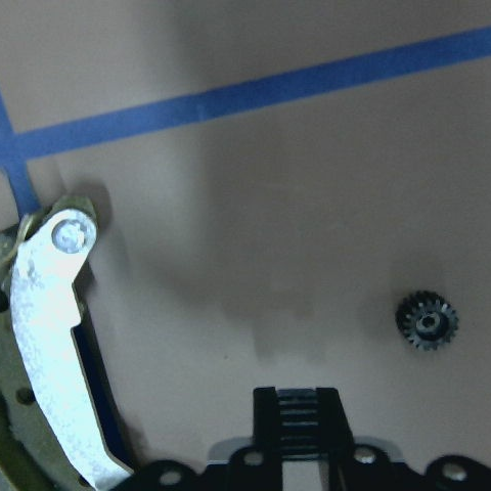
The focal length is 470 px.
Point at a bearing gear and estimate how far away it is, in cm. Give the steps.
Pixel: (427, 319)
Endpoints: (405, 299), (448, 342)
Span in pixels = √((448 − 405)² + (342 − 299)²) = 61 px
True span ≈ 2.4 cm
Distance from the camera = focal length × true span ÷ span in pixels = 470 × 2.4 ÷ 61 = 18.5 cm
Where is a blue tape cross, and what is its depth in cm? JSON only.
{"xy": [6, 150], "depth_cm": 16.9}
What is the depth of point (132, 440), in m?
0.201
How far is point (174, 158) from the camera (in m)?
0.171
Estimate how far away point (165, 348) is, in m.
0.190
